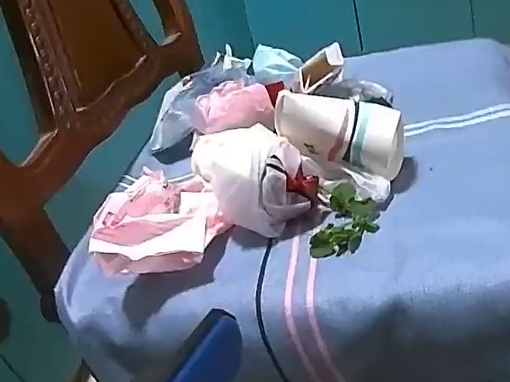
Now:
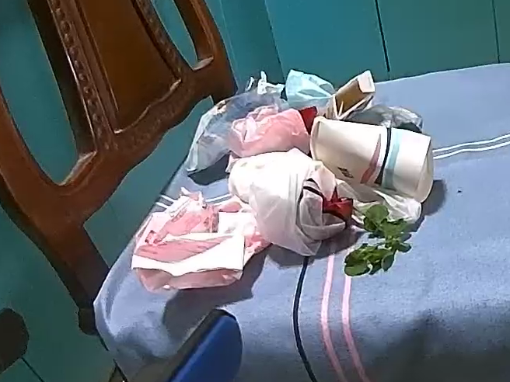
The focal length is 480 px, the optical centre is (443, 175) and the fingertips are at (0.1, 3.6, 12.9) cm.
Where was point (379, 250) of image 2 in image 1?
[346, 231]
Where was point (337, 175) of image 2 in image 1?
[303, 152]
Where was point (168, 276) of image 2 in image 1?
[126, 259]
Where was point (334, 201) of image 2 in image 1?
[299, 179]
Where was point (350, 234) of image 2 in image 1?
[316, 214]
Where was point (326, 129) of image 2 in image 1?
[292, 103]
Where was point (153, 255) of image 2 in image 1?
[111, 238]
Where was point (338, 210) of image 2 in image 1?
[303, 189]
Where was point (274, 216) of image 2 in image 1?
[236, 195]
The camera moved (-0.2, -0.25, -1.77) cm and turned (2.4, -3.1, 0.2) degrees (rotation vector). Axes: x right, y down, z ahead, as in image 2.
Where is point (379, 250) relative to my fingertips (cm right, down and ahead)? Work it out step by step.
Match in image 1: (346, 231)
Lens distortion: small
Corrected for the turn = (346, 231) rotated by (-2.4, 3.1, -0.2) degrees = (373, 251)
Shift in x = 373 − 379 = -6 px, too small to triangulate
Estimated depth ≈ 32.7 cm
Right of the camera = (x − centre x) × depth ÷ focal length = (379 − 443) × 32.7 ÷ 480 = -4.4 cm
Down from the camera = (y − centre y) × depth ÷ focal length = (250 − 175) × 32.7 ÷ 480 = 5.1 cm
From the fingertips = (right, down, depth) − fingertips = (-4.4, 5.1, 32.7) − (0.1, 3.6, 12.9) = (-4.5, 1.5, 19.8) cm
Between the fingers? no
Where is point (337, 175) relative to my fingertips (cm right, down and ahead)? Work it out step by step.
Match in image 1: (303, 152)
Lens distortion: small
Corrected for the turn = (303, 152) rotated by (-2.4, 3.1, -0.2) degrees = (331, 173)
Shift in x = 331 − 337 = -6 px, too small to triangulate
Estimated depth ≈ 35.7 cm
Right of the camera ≈ -8.0 cm
Down from the camera ≈ 0.1 cm
From the fingertips = (right, down, depth) − fingertips = (-8.0, 0.1, 35.7) − (0.1, 3.6, 12.9) = (-8.1, -3.5, 22.8) cm
Between the fingers? no
